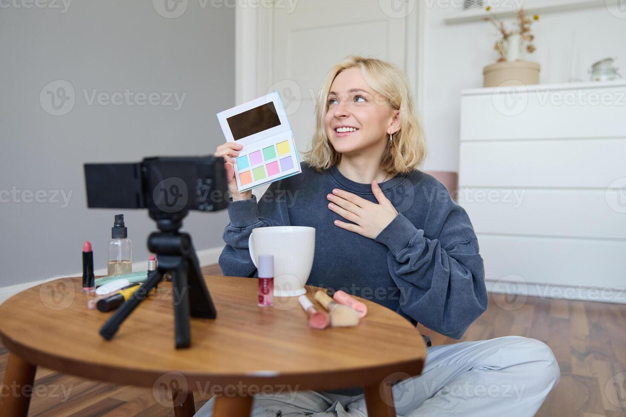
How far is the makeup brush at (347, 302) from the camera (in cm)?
69.8
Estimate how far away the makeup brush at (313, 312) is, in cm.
60.5
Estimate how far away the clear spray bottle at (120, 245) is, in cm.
102.2
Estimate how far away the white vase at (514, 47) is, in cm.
292.2
